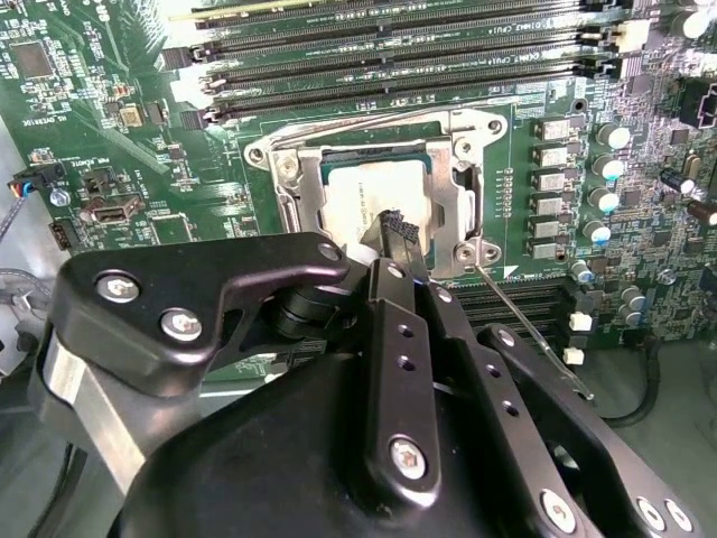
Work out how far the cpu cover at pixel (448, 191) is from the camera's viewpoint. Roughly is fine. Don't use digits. one hundred sixty-six millimetres
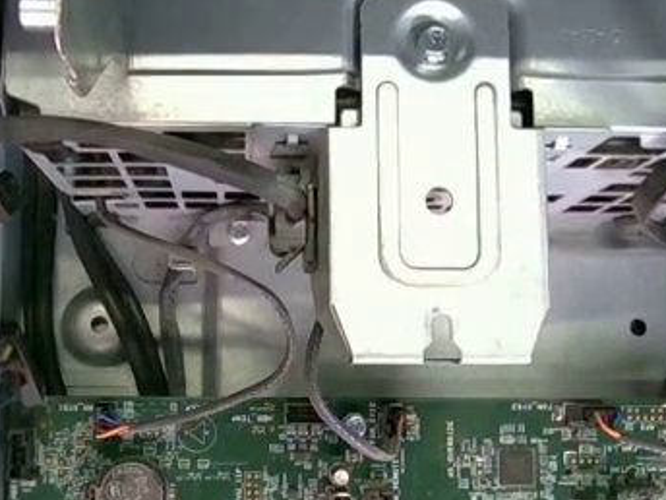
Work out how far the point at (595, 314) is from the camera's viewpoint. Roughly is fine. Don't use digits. two hundred seventy-three millimetres
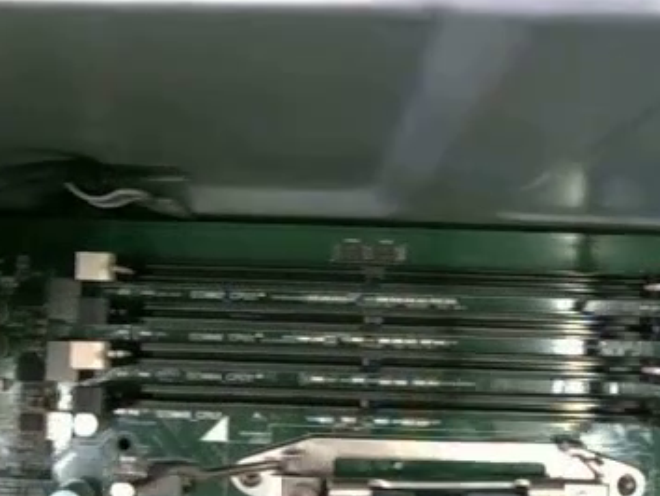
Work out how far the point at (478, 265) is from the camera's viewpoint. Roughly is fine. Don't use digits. one hundred eighty-five millimetres
